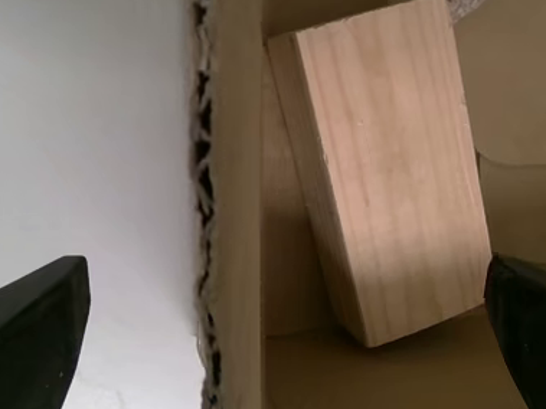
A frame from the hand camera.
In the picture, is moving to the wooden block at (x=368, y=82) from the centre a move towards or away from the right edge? towards
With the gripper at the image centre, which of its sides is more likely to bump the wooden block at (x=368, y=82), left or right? right
